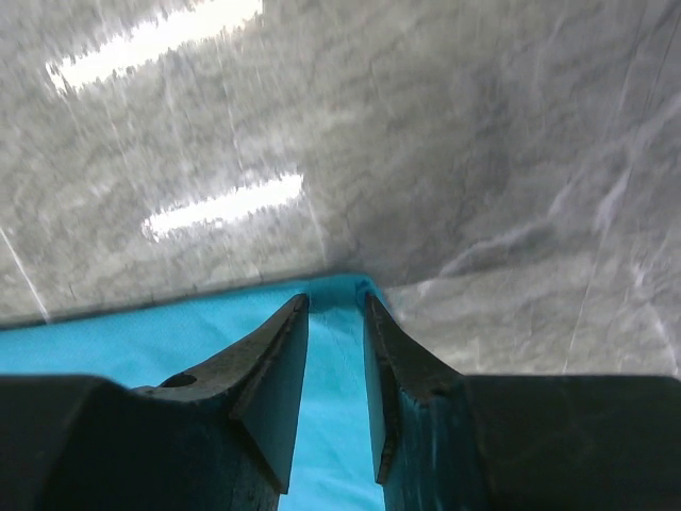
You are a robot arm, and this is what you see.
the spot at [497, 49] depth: 11.1 centimetres
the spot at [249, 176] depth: 13.7 centimetres
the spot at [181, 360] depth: 18.3 centimetres
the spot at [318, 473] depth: 23.4 centimetres
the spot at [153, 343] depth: 18.0 centimetres
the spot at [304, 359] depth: 14.2 centimetres
